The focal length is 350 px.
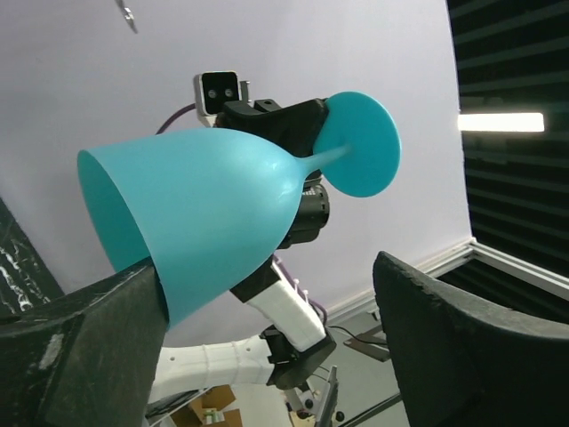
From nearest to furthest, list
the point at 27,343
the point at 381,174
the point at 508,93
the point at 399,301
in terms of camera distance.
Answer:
the point at 27,343 → the point at 399,301 → the point at 381,174 → the point at 508,93

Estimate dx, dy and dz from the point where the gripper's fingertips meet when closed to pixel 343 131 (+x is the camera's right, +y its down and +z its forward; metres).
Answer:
(0.047, -0.077, 0.091)

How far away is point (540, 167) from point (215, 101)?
2703 millimetres

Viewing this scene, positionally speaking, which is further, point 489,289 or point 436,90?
point 489,289

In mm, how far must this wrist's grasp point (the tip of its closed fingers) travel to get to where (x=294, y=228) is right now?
262

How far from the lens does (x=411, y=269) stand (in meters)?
0.115

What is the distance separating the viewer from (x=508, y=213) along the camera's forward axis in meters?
2.745

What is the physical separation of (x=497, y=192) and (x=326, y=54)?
8.596ft

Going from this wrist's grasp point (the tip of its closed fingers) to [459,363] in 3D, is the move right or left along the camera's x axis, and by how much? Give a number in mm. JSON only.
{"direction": "right", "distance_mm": 43}

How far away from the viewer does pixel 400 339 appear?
0.115m

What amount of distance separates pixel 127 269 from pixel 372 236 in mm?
808

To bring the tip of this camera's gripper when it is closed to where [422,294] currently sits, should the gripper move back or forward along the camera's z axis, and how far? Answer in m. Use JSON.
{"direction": "back", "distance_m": 0.052}

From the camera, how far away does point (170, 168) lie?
0.448ft

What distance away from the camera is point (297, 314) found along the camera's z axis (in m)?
0.499

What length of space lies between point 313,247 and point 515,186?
246.5cm

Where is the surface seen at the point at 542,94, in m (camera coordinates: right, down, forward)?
(1.606, -0.733, 2.090)

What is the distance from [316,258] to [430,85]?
484 mm

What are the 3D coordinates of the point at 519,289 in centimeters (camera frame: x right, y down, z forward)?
(205.0, 62.7, 292.6)

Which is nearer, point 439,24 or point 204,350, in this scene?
point 204,350

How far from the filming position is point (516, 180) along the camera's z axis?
2540 mm

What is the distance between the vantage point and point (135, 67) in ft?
2.141

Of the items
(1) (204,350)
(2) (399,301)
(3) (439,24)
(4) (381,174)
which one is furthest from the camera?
(3) (439,24)

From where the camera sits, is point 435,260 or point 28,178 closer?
point 28,178

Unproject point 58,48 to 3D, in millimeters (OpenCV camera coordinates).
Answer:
(-392, -298, 613)

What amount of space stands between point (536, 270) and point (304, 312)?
2.028 ft

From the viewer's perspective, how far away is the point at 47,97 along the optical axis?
0.623m

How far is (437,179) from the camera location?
0.879 meters
